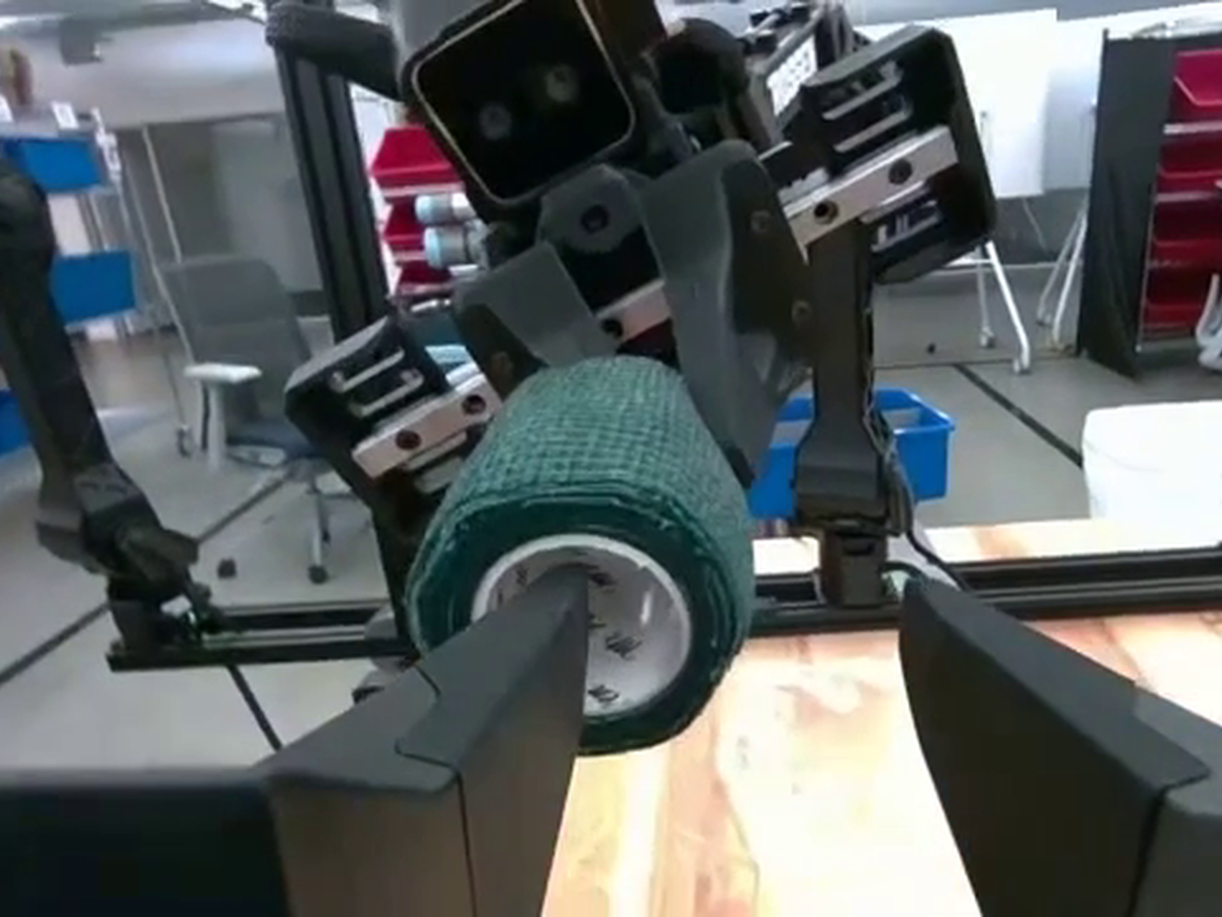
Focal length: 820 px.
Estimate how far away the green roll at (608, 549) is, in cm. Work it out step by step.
Real size ≈ 4.5 cm
Endpoints: (466, 461), (747, 636)
Size in pixels = √((747 − 466)² + (636 − 461)²) = 331 px
Distance = focal length × real size / size in pixels = 820 × 4.5 / 331 = 11.1 cm
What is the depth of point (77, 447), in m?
0.63
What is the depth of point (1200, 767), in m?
0.06
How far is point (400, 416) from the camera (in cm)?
21.8
